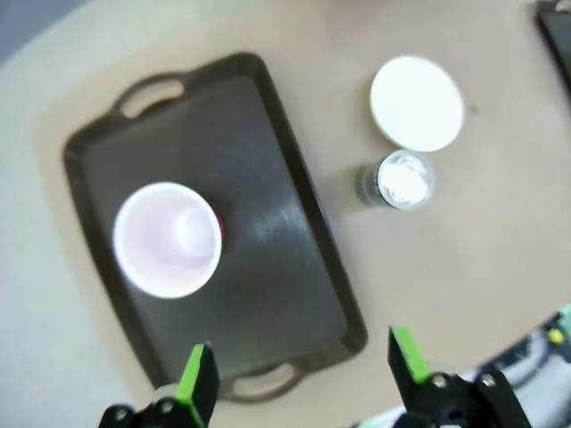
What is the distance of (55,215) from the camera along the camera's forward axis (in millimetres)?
374

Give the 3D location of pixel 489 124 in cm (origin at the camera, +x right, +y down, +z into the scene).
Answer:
(28.3, -13.1, 37.4)

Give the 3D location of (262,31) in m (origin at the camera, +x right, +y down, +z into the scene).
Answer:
(-0.028, -0.238, 0.365)

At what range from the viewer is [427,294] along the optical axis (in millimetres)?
383

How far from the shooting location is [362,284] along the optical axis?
0.382 meters

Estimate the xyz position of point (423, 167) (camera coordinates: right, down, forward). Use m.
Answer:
(0.120, -0.045, 0.261)

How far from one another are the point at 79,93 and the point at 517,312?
2.337 feet

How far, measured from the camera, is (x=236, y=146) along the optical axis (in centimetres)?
36.9

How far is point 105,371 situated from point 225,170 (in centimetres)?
34.1

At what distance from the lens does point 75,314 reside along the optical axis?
383 mm

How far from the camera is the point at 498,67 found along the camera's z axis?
0.369 metres

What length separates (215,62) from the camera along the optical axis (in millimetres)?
340

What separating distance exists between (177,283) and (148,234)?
2.50 inches

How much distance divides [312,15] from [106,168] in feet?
1.091

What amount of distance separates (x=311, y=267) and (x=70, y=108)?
1.297 feet

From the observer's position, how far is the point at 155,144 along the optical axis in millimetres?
368

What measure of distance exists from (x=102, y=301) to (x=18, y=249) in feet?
0.578

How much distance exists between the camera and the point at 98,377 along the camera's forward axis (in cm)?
38.9
